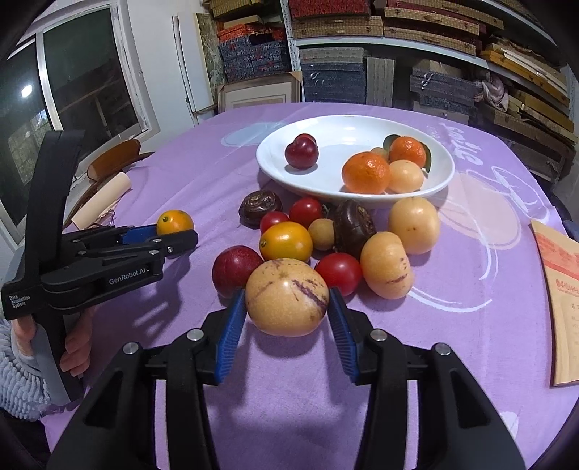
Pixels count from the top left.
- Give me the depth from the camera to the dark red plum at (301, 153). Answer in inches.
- About 9.7 in.
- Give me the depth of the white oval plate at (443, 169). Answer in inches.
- About 8.2 in.
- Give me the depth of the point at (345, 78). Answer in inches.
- About 40.8 in.
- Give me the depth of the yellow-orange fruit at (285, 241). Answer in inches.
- About 6.0 in.
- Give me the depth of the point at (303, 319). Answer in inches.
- About 4.1 in.
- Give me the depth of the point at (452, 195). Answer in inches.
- About 8.4 in.
